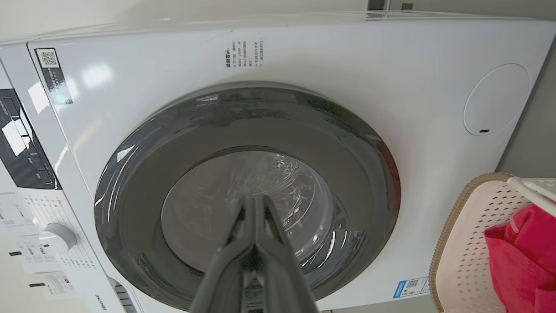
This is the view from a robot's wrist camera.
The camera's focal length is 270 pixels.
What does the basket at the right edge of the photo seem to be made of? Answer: Plastic with small holes
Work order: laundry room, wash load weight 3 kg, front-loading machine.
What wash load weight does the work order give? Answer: The work order gives a wash load weight of 3 kg.
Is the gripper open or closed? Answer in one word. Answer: Closed
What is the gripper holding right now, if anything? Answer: The gripper doesn't appear to be holding anything.
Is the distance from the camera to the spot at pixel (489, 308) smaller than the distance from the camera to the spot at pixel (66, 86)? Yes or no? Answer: No.
